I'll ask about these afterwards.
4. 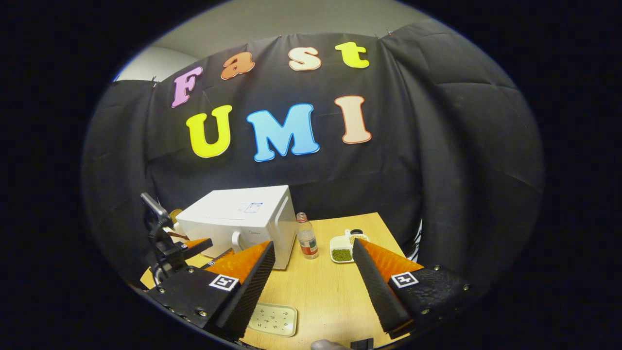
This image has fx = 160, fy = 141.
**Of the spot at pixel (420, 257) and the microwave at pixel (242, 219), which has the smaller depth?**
microwave at pixel (242, 219)

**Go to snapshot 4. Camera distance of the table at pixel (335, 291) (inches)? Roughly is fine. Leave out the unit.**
14

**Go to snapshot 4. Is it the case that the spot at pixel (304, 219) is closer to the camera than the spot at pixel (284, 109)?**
Yes.

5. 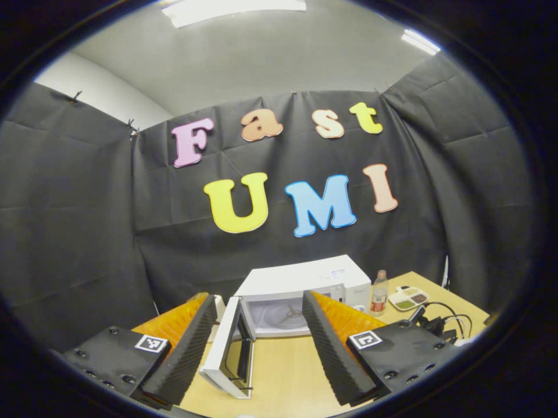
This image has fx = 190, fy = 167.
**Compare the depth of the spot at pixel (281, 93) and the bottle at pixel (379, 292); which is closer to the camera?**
bottle at pixel (379, 292)

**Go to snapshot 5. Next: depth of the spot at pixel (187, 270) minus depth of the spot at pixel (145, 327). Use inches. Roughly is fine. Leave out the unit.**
32

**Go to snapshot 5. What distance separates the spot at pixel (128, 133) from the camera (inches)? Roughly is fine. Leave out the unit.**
38

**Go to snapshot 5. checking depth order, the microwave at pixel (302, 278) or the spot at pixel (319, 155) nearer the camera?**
microwave at pixel (302, 278)

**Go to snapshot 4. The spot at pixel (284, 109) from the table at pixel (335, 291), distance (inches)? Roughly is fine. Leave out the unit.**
35

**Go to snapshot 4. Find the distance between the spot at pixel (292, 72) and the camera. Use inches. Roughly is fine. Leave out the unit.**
26

